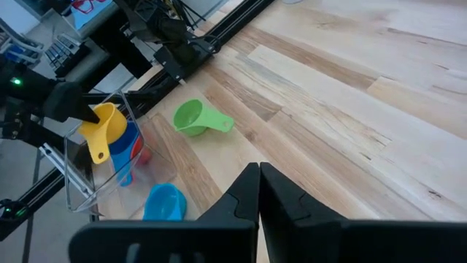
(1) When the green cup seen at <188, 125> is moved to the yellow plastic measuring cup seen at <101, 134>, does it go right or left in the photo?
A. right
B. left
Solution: B.
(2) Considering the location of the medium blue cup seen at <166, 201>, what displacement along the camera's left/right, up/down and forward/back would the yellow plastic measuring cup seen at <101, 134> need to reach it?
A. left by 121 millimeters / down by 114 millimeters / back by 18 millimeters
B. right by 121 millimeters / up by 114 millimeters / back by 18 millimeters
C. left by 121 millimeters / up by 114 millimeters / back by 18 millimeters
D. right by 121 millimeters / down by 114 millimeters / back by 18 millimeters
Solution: D.
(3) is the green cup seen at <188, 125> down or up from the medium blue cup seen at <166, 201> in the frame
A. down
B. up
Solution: B.
